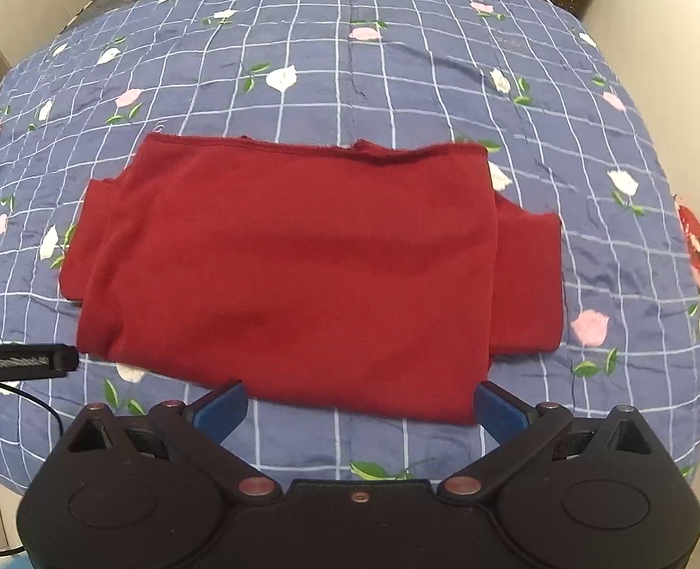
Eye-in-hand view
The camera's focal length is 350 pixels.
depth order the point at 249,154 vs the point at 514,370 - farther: The point at 249,154.
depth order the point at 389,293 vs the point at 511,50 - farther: The point at 511,50.
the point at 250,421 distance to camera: 0.28 m.
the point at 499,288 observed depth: 0.29 m.
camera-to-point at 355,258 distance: 0.31 m.
